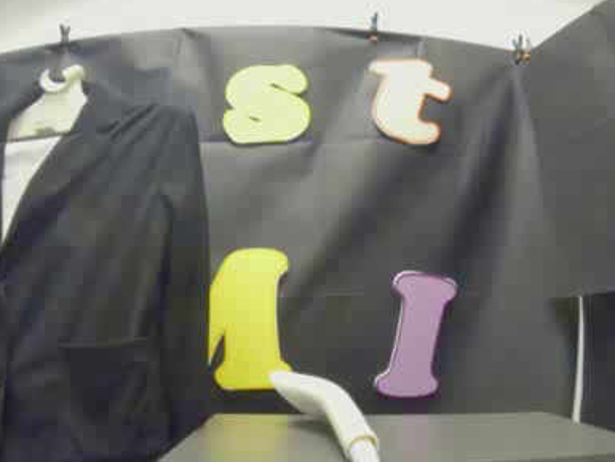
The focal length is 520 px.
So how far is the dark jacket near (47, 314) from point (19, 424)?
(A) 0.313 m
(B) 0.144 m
(B)
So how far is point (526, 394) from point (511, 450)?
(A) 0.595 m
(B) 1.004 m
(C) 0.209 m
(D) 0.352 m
(A)
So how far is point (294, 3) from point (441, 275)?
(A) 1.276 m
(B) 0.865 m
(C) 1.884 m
(B)
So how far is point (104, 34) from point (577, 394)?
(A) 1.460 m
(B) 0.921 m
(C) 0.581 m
(A)
